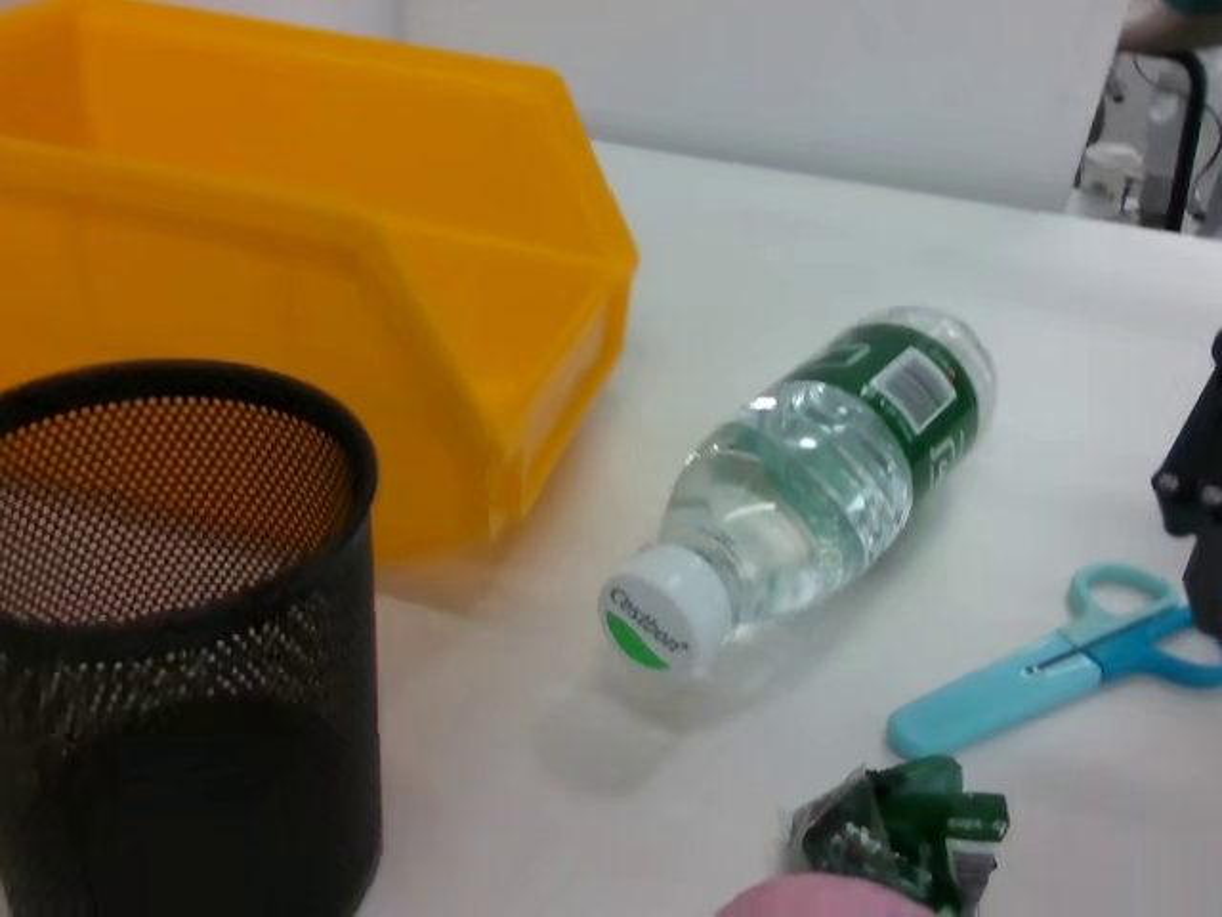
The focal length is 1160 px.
Prompt: To move the yellow bin at (379, 220) onto the spot where the white cap at (663, 610) is, which way and how far in camera left/right, up/down and forward/back? Answer in centimetres. Use signs: + is right and down and forward.
Response: 6.9, 9.5, 0.7

Prompt: Which vertical direction in the image is the yellow bin at (379, 220) from the pen holder at (188, 673)? Answer up or down.
Response: up

Prompt: If the robot picked up the pen holder at (188, 673), would it need to carry it left or right to reach the yellow bin at (379, 220)?
Response: right

Prompt: What is the depth of the pen holder at (188, 673) relative to the yellow bin at (379, 220), as seen from the camera: closer or farther?
Response: closer

